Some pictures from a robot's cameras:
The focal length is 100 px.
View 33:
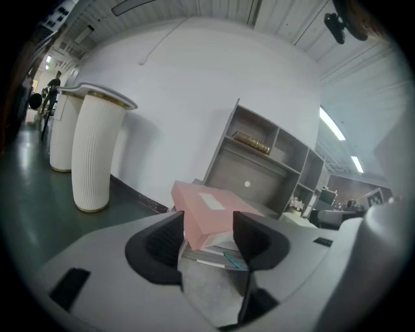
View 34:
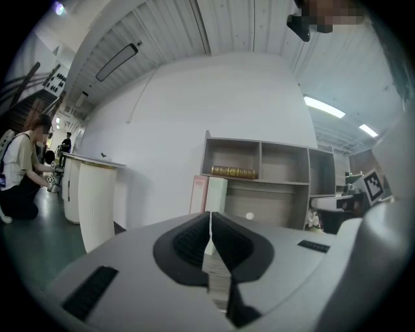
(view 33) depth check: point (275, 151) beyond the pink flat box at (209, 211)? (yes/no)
yes
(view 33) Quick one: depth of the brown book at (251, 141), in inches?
approximately 20.2in
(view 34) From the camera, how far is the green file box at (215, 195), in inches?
approximately 14.2in
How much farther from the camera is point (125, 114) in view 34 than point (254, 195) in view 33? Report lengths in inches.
13.5in
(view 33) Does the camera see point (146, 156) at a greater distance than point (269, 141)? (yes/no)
yes
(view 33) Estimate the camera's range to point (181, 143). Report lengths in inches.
approximately 27.5in
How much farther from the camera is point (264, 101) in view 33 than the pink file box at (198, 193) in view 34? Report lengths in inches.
10.1in
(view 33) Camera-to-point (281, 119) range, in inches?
approximately 25.3in
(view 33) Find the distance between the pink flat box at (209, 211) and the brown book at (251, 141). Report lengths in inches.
approximately 17.3in
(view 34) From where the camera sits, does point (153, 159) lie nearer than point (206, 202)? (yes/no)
no
